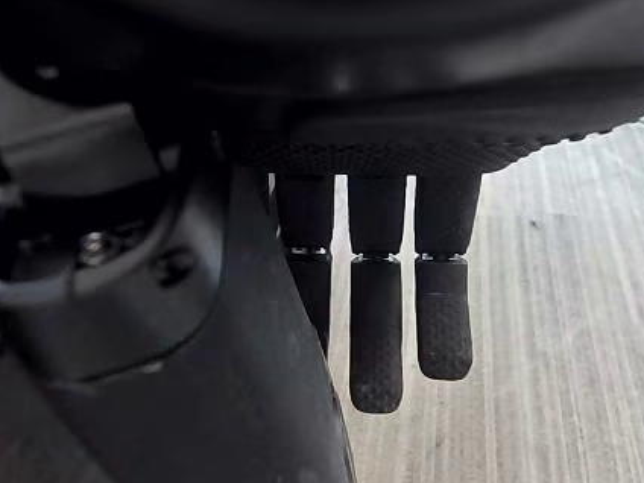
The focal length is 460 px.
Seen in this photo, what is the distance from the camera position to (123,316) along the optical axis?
5.3cm

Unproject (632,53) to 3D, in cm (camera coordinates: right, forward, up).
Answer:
(3.7, 5.3, 2.2)

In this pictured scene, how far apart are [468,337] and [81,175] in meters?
0.12

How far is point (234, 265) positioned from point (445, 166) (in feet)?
0.13

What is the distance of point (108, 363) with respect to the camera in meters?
0.06

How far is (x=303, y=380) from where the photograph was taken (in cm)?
8.2

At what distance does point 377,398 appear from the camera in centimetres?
12.3

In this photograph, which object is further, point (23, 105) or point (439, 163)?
point (439, 163)

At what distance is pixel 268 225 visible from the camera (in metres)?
0.07

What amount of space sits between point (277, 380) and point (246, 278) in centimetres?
1.9

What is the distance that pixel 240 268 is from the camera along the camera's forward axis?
0.06 metres

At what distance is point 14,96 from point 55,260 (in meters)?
0.02

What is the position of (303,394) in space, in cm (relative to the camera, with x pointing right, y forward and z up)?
(-0.3, 8.2, -2.7)

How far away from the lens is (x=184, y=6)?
0.05m

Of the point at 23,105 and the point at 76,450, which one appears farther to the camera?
the point at 76,450

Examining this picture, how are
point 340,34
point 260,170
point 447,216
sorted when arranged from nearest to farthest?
point 340,34 < point 260,170 < point 447,216

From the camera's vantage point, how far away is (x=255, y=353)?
68mm

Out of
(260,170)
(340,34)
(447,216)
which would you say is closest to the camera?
(340,34)

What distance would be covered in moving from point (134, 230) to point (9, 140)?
0.02 metres

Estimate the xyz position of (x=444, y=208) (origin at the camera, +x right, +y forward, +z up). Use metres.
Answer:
(0.035, 0.130, 0.009)

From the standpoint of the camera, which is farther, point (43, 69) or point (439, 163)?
point (439, 163)

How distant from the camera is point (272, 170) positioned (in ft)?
0.24
